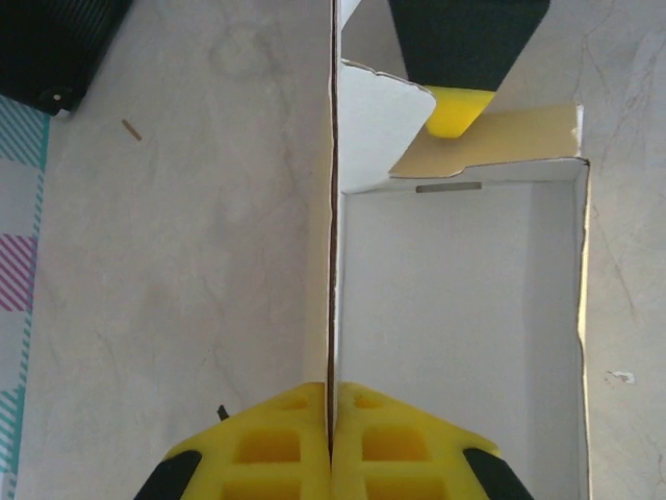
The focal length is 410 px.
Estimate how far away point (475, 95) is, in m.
0.172
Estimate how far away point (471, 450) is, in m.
0.062
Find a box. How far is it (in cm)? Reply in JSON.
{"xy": [450, 244], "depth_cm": 24.7}
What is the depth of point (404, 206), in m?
0.260
